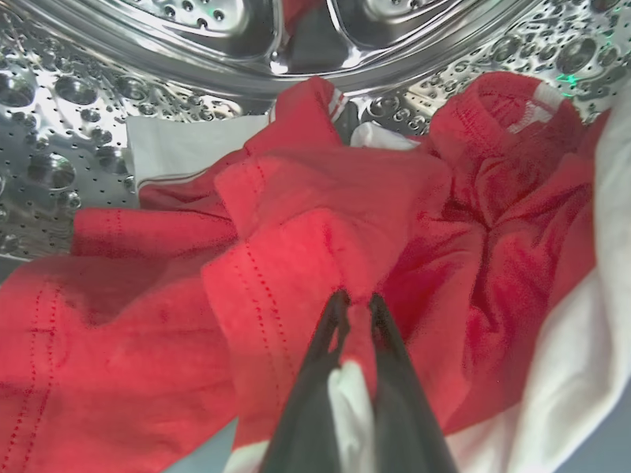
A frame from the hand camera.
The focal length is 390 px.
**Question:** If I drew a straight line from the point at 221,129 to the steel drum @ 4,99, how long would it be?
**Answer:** roughly 0.131 meters

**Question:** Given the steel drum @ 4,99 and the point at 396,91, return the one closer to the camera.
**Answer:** the steel drum @ 4,99

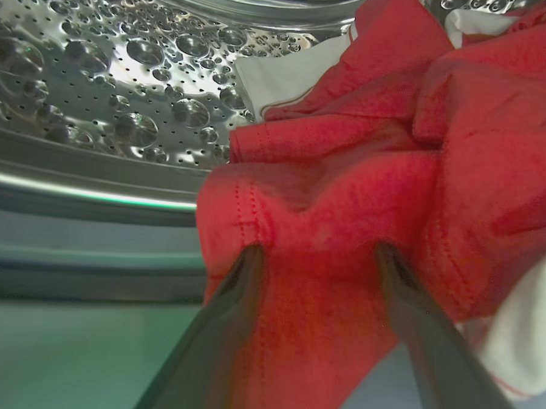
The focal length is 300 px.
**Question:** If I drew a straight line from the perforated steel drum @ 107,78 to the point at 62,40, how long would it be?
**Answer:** roughly 0.037 meters

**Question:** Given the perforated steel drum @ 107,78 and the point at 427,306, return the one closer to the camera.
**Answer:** the point at 427,306

